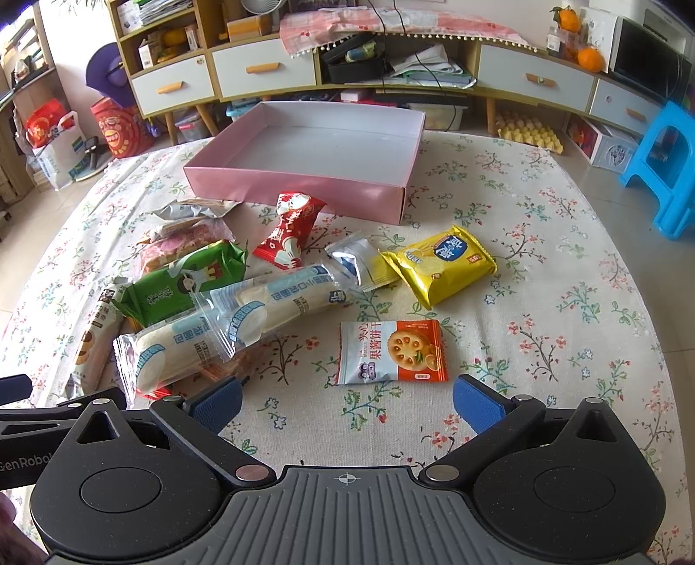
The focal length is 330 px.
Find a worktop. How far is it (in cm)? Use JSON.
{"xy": [543, 270], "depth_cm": 26.2}
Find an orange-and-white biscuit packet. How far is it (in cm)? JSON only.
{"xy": [393, 352], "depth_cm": 21.4}
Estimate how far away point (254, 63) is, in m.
0.85
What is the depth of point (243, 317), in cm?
19.3
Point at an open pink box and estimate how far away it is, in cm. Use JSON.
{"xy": [319, 156], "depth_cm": 38.4}
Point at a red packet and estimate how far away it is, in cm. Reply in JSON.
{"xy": [289, 230], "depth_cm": 26.5}
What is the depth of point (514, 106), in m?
1.04
